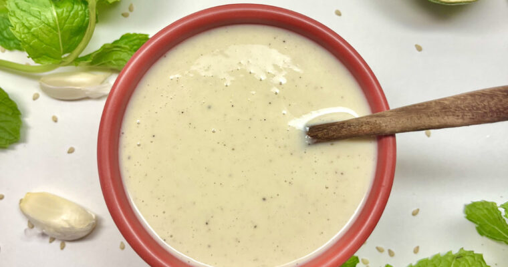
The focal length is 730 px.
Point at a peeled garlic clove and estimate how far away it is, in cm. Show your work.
Pixel: (57, 215)
Endpoints: (19, 201), (93, 229)
Span in pixels = √((93 − 19)² + (229 − 201)²) = 79 px
Real span ≈ 3.1 cm
Depth = focal length × real span ÷ span in pixels = 730 × 3.1 ÷ 79 = 28.6 cm
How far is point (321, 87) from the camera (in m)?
0.263
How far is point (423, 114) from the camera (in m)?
0.244
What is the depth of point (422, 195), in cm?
29.4
